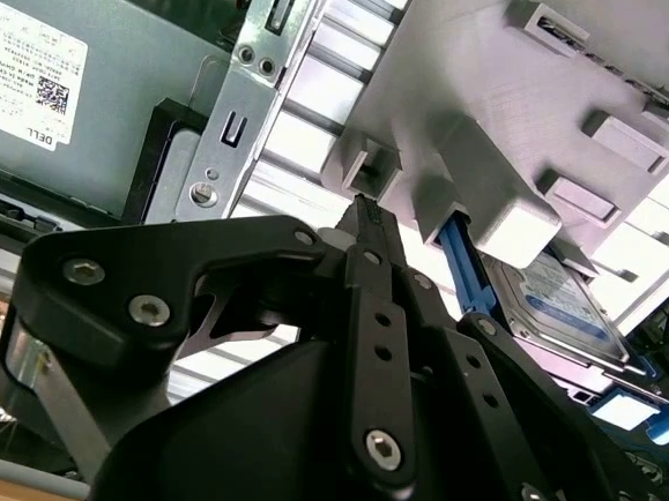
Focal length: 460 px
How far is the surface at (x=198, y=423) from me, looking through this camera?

0.063 meters.

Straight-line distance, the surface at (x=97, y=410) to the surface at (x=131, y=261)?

0.026 meters.

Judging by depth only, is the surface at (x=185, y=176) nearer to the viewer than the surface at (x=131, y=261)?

No.

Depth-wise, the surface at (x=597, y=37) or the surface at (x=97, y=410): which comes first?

The surface at (x=97, y=410).

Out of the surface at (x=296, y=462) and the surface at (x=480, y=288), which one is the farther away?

The surface at (x=480, y=288).

